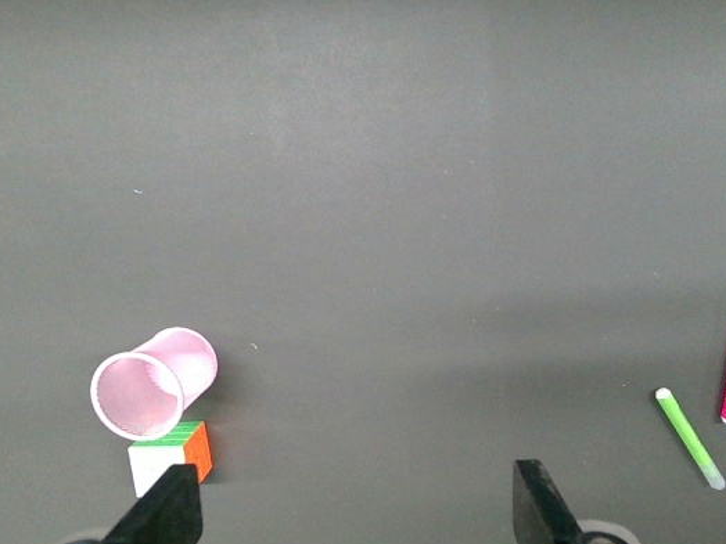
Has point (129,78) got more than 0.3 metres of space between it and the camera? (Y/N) Y.
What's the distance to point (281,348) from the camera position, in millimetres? 589 millimetres.
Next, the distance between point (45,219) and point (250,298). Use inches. 9.3 inches.
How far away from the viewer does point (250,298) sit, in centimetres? 58.3 centimetres.
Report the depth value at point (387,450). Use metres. 0.596 metres.
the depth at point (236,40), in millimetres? 537 millimetres.
